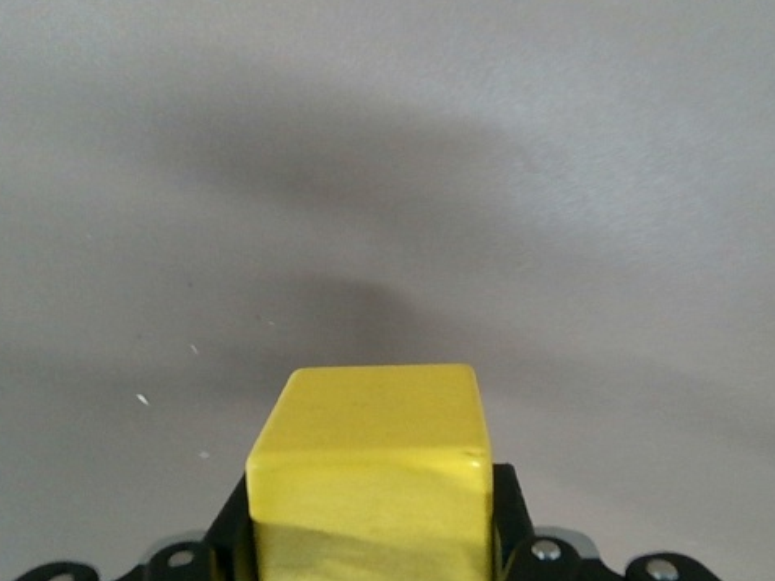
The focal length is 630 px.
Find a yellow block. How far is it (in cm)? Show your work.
Location: (369, 461)
Edges: (251, 508), (489, 508)
Size in the image = 489 - 251 = 238 px
Physical size ≈ 5.0 cm
Distance from the camera = focal length × physical size / size in the image = 630 × 5.0 / 238 = 13.2 cm
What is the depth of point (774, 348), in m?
0.255
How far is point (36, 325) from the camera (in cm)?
26.6
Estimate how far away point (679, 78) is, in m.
0.238
